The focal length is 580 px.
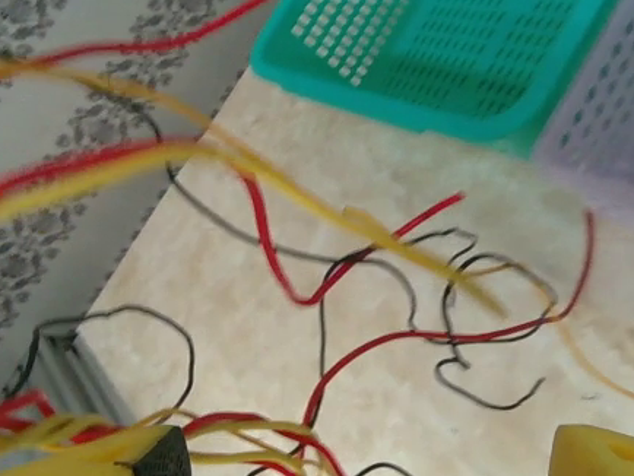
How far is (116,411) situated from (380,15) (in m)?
0.441

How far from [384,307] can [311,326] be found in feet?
0.219

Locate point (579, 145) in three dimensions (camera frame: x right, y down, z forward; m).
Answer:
(0.147, -0.052, 0.311)

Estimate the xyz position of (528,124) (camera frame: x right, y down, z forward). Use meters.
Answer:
(0.107, -0.058, 0.284)

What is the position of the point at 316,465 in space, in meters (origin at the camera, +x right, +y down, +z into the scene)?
(0.000, 0.154, 0.389)

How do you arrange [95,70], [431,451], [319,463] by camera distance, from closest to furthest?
[431,451] → [319,463] → [95,70]

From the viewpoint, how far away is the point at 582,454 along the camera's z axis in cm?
7.8

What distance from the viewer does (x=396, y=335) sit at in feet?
1.311

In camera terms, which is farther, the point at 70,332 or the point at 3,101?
the point at 70,332

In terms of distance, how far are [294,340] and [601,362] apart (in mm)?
231

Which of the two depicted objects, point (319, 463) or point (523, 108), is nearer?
point (523, 108)

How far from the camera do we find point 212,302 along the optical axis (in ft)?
1.756

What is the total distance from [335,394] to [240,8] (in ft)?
1.615

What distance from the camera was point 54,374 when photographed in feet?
2.143

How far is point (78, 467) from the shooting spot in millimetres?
79

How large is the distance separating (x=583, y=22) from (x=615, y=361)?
182 millimetres

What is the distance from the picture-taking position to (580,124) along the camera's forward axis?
305 millimetres

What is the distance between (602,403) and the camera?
11.87 inches

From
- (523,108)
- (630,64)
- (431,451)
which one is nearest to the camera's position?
(523,108)

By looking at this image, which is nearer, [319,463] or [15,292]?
[319,463]

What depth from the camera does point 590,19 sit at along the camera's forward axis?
27.6cm

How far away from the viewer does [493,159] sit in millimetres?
406

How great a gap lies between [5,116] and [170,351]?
0.292 meters
